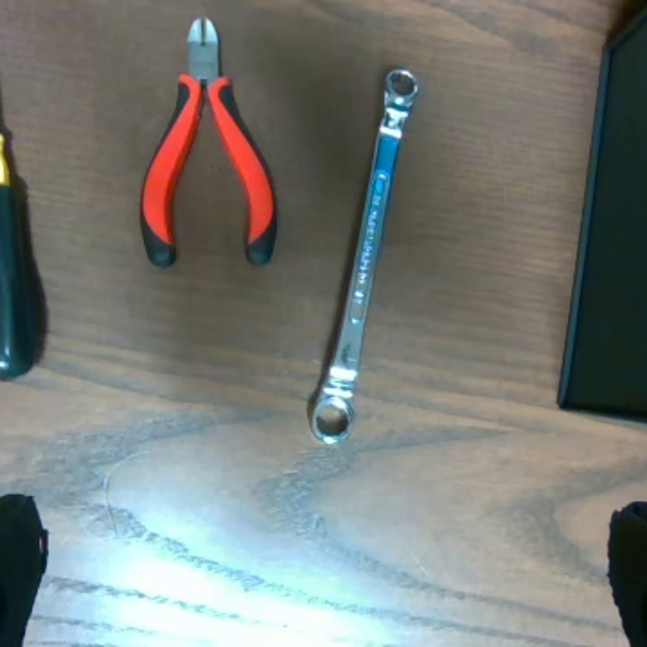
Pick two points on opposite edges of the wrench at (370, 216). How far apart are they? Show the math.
Real size ≈ 16.8 cm
Edges: (326, 443), (400, 70)
Apparent size = √((400 - 326)² + (443 - 70)²) = 380 px
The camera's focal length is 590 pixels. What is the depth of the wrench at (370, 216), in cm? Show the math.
Distance from the camera = focal length × real size / apparent size = 590 × 16.8 / 380 = 26.1 cm
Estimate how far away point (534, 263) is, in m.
0.270
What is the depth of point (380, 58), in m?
0.269
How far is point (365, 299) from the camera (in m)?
0.250
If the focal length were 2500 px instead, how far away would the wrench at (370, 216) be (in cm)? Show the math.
Distance from the camera = focal length × real size / apparent size = 2500 × 16.8 / 380 = 110.5 cm
